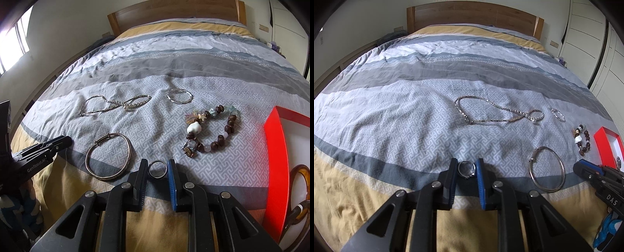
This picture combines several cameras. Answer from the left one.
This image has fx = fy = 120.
1. In this picture, how far from the camera is pixel 68,62? Say it as you would aloud.
Forty-three inches.
2. What's the distance between pixel 133,97 and pixel 200,82? Say it as you would aloud.
Five inches.
3. What is the distance between the camera and pixel 143,211? Say it as you would aloud.
Four inches.
